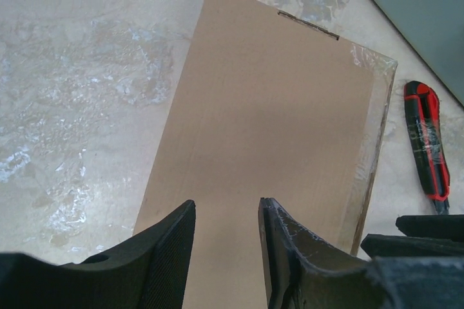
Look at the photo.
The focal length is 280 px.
**Question:** am i left of the red-and-black tool handle @ 421,96
Return a boolean.
**Answer:** True

**Question:** how far is the red-and-black tool handle @ 421,96 in front of gripper along the direction its pointing
**Answer:** 186 mm ahead.

